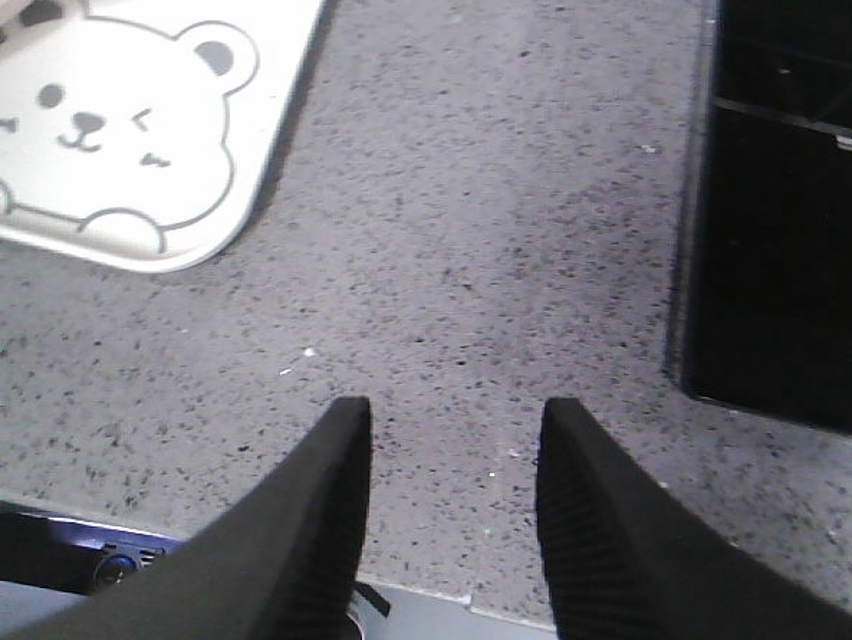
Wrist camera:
Q1. How much more forward travel do the fingers need to be level with the black gas hob at (802, 334) (cm)? A rough figure will do.
A1. 12

Q2. Tell me whether the black gas hob at (802, 334) is left or right of the end effector.
A2. right

